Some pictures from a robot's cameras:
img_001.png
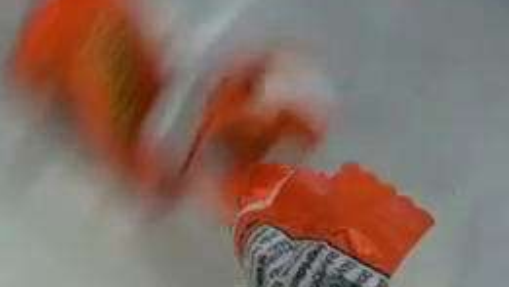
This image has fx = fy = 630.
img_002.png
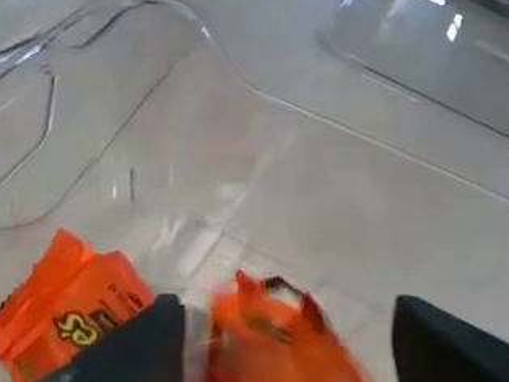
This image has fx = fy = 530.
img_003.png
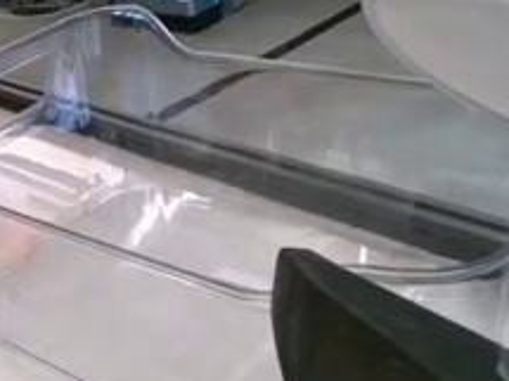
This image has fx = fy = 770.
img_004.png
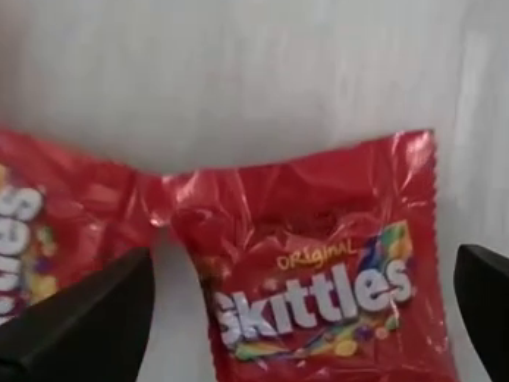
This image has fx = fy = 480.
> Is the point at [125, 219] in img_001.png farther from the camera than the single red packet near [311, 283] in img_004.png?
yes
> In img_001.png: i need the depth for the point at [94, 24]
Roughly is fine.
about 247 millimeters
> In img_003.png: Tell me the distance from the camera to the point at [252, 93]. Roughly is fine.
about 529 millimeters
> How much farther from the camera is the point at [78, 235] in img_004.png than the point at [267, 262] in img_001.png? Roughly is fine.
29 millimeters
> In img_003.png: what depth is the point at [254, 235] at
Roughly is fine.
about 411 millimeters
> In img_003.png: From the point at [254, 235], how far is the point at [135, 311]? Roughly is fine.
about 82 millimeters
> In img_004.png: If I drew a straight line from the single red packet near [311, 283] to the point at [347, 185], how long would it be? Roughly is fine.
about 25 millimeters
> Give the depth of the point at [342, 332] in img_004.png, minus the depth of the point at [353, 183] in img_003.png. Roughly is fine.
-316 millimeters
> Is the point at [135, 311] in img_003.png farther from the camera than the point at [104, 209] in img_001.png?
yes
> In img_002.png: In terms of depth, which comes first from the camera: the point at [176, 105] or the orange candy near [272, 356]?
the orange candy near [272, 356]
